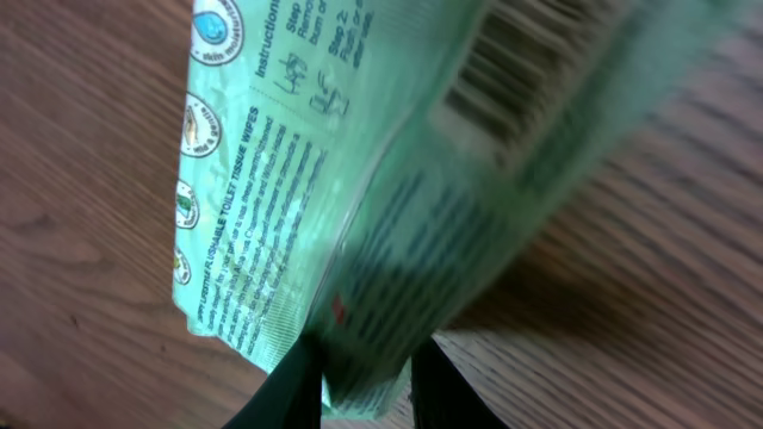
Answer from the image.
What does the arm have to do, in the gripper's frame, to bring its fingertips to the white barcode label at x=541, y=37?
1. 30 millimeters to the left, 71 millimeters up, 6 millimeters forward 2. 30 millimeters to the right, 71 millimeters up, 6 millimeters forward 3. 30 millimeters to the right, 71 millimeters down, 6 millimeters forward 4. 30 millimeters to the left, 71 millimeters down, 6 millimeters forward
2.
